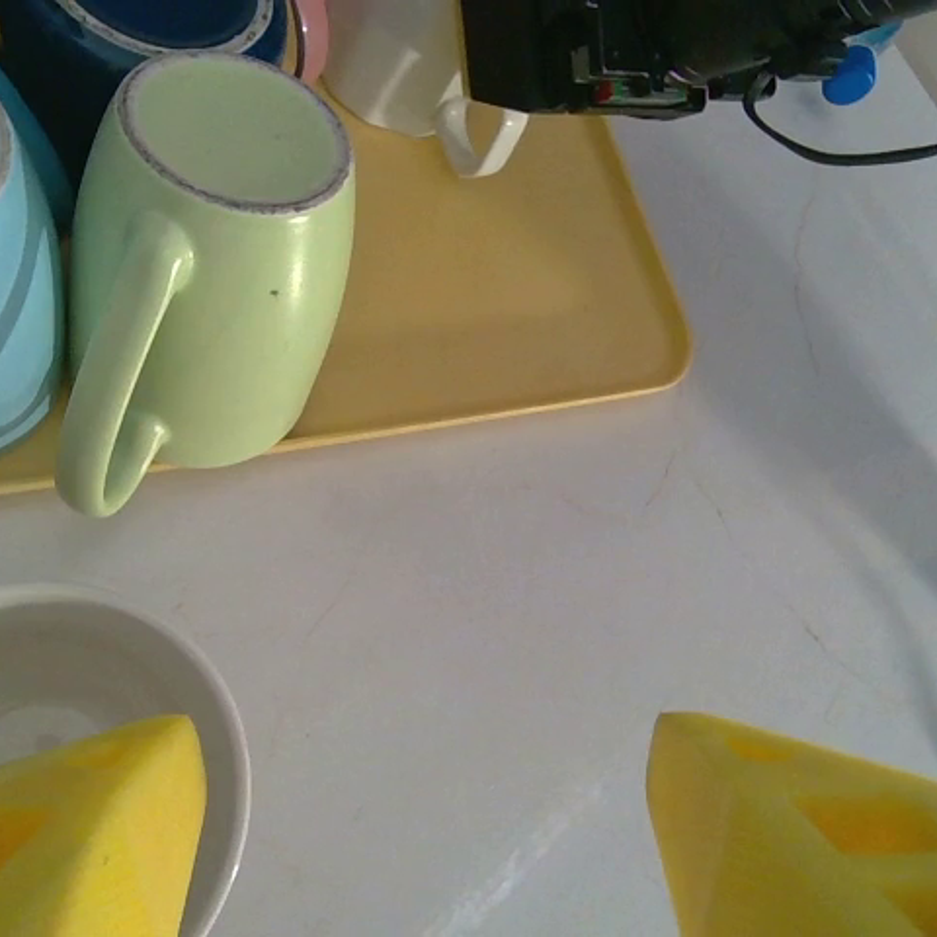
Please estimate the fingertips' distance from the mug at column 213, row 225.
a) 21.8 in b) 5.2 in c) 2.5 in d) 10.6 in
b

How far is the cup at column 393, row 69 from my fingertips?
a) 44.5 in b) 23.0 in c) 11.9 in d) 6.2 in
c

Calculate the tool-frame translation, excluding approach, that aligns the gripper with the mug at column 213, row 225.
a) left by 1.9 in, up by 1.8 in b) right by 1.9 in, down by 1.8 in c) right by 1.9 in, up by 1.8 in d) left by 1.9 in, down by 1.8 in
a

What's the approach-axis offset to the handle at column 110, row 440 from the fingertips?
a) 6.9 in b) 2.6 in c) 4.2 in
c

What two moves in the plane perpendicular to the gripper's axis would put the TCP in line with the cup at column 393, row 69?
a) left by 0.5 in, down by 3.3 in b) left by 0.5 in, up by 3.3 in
b

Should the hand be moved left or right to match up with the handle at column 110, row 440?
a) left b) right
a

